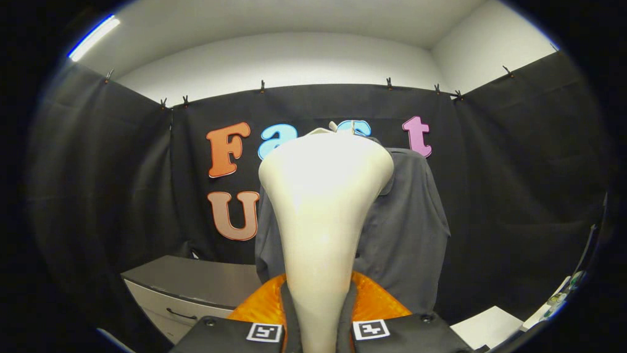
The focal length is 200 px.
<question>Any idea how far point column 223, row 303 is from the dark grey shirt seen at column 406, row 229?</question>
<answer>20.6 inches.</answer>
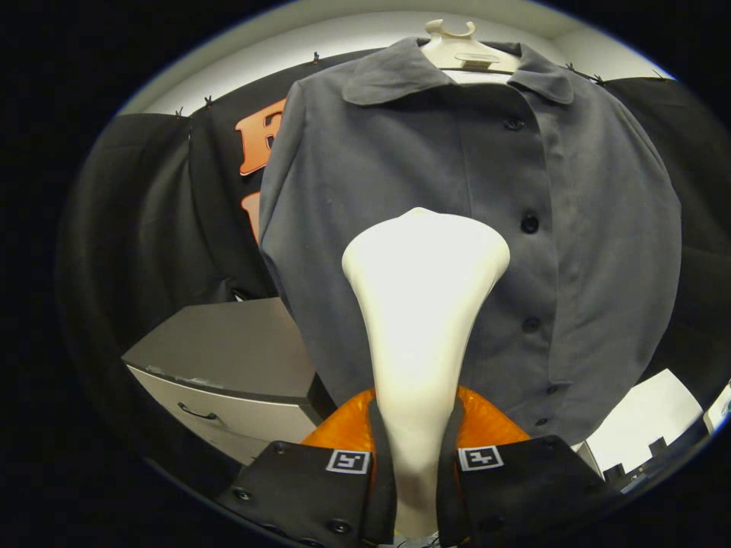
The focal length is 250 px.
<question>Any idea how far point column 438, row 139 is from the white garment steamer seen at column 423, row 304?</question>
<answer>5.9 inches.</answer>
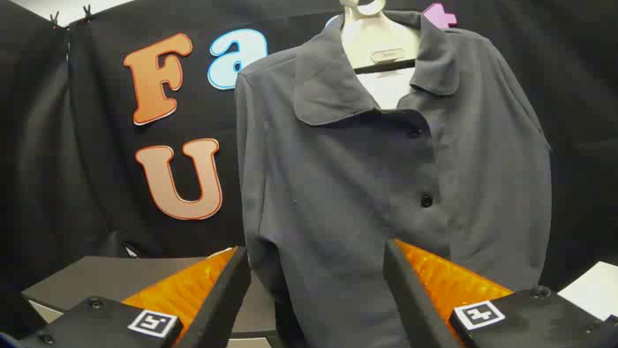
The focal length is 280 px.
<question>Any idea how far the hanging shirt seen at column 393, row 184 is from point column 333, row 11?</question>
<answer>36.0 inches.</answer>
